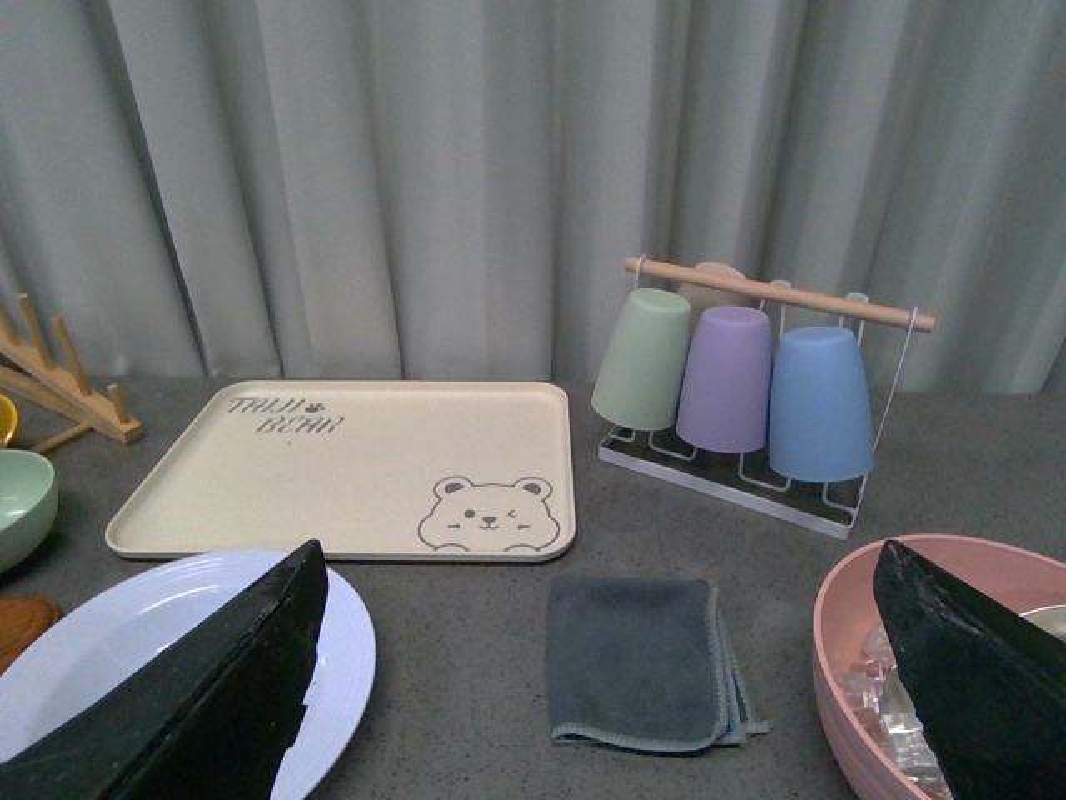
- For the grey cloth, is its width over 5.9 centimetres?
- yes
